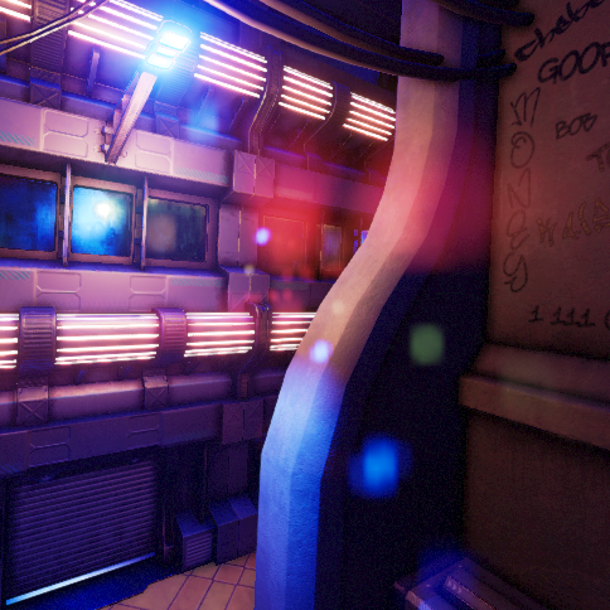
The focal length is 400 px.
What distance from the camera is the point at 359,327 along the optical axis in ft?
16.8

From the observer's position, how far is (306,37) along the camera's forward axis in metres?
4.15

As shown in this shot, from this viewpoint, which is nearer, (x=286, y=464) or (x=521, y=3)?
(x=286, y=464)

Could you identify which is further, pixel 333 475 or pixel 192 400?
pixel 192 400

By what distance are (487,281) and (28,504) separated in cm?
831

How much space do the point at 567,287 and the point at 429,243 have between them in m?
2.24

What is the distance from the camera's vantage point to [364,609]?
5.70 m

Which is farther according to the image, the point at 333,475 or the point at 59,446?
the point at 59,446

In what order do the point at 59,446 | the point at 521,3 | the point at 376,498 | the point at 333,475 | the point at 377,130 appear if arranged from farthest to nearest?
the point at 377,130 → the point at 521,3 → the point at 59,446 → the point at 376,498 → the point at 333,475

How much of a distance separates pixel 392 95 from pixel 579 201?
18.2ft

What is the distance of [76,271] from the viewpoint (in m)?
5.99

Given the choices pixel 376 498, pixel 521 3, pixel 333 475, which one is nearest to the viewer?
pixel 333 475

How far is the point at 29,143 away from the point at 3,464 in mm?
4596

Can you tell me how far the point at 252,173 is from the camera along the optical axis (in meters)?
7.48

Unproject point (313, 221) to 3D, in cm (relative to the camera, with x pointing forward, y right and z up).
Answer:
(915, 17, 193)

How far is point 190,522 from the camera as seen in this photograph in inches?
304

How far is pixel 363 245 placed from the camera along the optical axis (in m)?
6.09

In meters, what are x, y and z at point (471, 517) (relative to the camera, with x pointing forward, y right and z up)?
(6.82, 2.68, -3.41)

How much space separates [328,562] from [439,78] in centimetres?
638

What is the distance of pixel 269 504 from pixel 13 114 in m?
6.33

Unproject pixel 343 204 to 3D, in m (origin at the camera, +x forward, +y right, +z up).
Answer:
(9.03, 0.85, 2.27)

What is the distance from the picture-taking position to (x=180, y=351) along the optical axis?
6.46 metres

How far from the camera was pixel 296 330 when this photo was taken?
25.7ft
